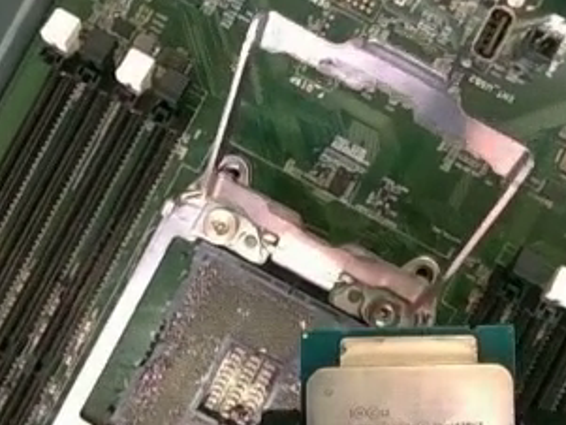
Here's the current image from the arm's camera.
Prompt: How much distance separates the camera from the spot at (187, 115)? Answer in a sentence.
Response: As far as I can tell, the spot at (187, 115) is 19.5 centimetres from the camera.

Prompt: Looking at this photo, would you say the spot at (501, 422) is nearer to the camera than the cpu cover seen at (474, 140)?
Response: yep

Prompt: Distance from camera to the spot at (555, 264): does it exceed 30 centimetres?
Response: nope

Prompt: In this image, is the spot at (354, 147) over 10 centimetres away from the camera?
Response: yep

